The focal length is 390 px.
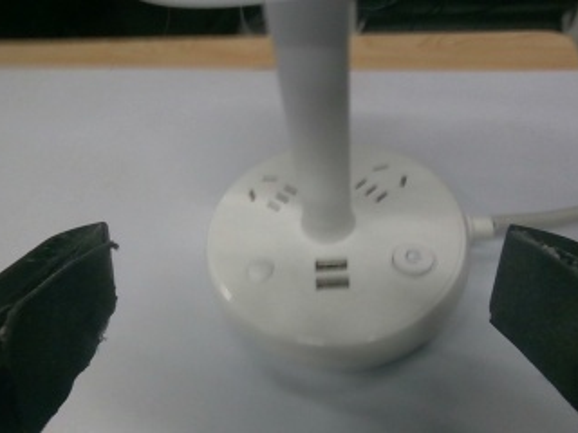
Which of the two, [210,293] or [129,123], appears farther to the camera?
[129,123]

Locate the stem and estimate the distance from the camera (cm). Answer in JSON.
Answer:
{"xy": [316, 116], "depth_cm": 12.7}

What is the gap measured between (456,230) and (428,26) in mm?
1724

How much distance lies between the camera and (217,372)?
0.568 feet

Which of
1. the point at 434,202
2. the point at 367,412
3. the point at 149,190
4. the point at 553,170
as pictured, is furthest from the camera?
the point at 149,190

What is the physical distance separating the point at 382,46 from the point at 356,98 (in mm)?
115

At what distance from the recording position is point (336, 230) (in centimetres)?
17.2

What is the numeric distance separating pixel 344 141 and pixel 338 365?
0.285 feet

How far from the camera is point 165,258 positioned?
0.219 m

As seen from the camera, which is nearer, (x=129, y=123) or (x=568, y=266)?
(x=568, y=266)

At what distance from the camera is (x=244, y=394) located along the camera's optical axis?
0.544ft

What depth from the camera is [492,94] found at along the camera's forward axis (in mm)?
275

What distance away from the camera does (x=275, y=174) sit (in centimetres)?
20.8

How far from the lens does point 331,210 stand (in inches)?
6.40

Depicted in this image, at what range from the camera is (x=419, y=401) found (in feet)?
0.514

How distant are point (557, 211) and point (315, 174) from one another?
0.400 feet

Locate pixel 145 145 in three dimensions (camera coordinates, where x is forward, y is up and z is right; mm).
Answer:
(292, 54, -110)

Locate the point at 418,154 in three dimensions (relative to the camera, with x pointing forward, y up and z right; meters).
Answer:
(0.247, 0.038, 0.079)
